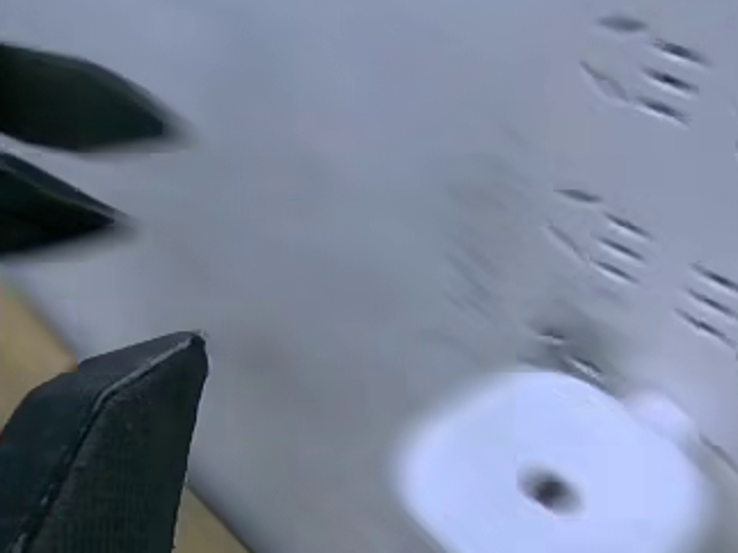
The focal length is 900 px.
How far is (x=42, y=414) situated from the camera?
0.079 meters

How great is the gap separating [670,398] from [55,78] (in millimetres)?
174

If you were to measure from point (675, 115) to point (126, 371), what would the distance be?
0.109 m

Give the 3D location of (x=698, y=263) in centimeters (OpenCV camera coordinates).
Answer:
(5.9, -0.2, 15.8)

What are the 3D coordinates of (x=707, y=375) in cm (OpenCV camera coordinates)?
(6.2, 1.8, 16.2)

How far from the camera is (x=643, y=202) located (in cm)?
16.3

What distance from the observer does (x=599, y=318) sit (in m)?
0.178

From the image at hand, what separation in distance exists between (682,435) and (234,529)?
0.337 meters

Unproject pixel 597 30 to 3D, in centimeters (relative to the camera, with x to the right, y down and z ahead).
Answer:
(4.2, -4.5, 16.0)

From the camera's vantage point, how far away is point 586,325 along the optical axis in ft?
0.595

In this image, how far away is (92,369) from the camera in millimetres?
90

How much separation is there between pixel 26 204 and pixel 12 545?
16.7 centimetres

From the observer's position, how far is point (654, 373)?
0.559ft

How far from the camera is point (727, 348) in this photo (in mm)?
157

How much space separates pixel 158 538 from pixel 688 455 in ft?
0.359

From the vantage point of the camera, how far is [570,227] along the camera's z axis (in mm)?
177

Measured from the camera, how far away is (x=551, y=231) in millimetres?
181
